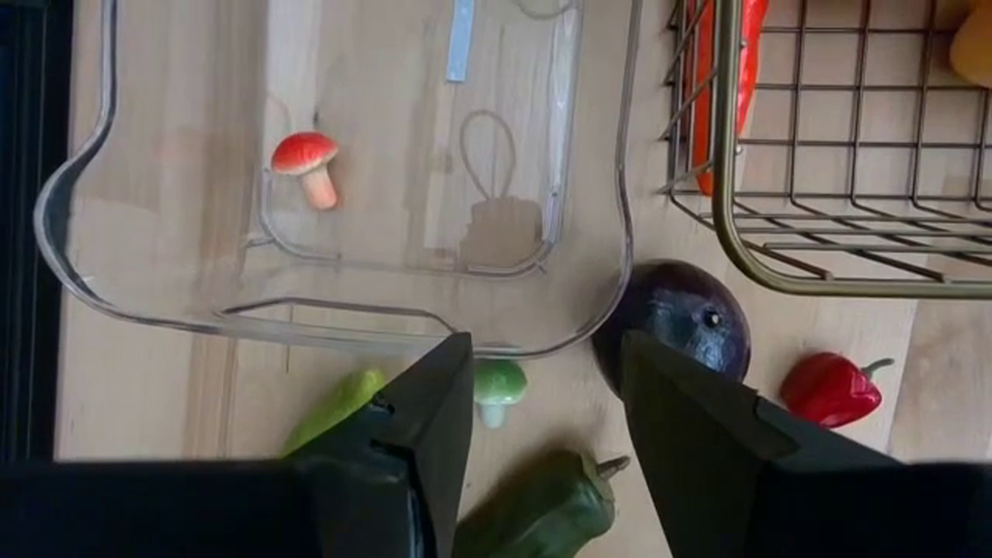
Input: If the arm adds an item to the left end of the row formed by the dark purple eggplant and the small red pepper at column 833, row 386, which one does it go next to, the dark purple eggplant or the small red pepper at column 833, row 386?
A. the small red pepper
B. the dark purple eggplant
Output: B. the dark purple eggplant
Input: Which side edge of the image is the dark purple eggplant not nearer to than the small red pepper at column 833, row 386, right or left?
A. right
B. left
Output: A. right
